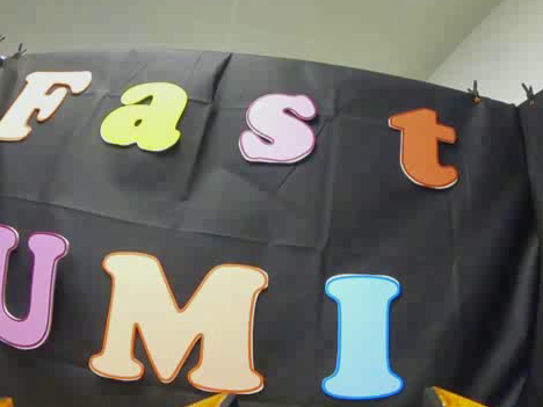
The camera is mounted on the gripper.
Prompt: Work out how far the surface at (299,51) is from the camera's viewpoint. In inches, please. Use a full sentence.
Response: The surface at (299,51) lies at roughly 94.3 in from the camera.

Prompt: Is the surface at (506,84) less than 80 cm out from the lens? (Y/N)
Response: N.

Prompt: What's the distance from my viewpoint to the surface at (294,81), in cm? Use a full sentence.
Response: The surface at (294,81) sits 104.8 cm from the camera.

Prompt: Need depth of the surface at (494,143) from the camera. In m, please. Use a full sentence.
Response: Relative to the camera, the surface at (494,143) sits at a depth of 0.945 m.

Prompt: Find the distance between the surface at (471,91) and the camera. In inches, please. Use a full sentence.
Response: The distance between the lens and the surface at (471,91) is 42.2 in.

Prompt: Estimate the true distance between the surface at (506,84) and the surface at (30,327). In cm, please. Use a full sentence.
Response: The estimated distance from the surface at (30,327) to the surface at (506,84) is 201.9 cm.

